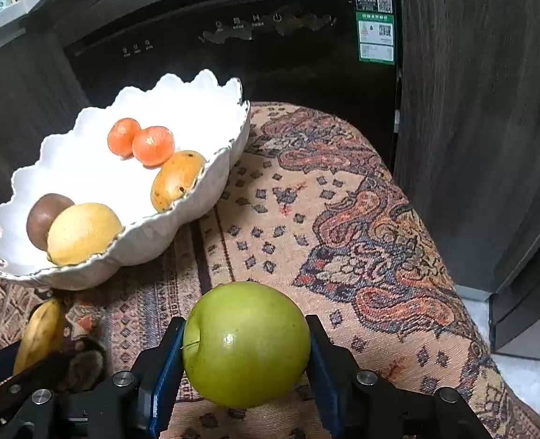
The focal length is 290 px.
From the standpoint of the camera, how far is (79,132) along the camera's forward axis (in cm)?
30.6

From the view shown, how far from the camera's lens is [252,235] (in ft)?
0.690

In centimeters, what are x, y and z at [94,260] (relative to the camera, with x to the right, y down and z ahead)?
(-10.1, 2.2, 14.5)

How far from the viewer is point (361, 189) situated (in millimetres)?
222

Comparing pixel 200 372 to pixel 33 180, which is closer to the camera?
pixel 200 372

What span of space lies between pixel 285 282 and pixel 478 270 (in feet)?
1.797

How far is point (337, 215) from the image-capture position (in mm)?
207

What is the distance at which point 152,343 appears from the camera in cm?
16.5

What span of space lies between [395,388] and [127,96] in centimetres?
39.6

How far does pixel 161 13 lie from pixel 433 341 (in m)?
0.498

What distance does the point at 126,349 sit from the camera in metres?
0.162

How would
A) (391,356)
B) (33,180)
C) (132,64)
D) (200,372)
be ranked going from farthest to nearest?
1. (132,64)
2. (33,180)
3. (391,356)
4. (200,372)

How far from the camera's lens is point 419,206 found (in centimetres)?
44.8

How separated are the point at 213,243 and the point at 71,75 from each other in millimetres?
564

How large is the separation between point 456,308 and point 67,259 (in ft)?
0.850

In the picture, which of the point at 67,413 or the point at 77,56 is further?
the point at 77,56

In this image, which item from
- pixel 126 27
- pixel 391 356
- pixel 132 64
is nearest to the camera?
pixel 391 356

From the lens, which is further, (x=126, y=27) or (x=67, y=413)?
(x=126, y=27)

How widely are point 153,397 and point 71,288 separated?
0.456ft

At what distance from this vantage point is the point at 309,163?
0.837ft

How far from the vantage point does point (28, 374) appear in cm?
9.7

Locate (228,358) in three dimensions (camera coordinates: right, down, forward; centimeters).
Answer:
(-1.2, 4.1, 7.9)

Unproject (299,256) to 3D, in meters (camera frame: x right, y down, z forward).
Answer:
(0.019, 0.024, 0.191)
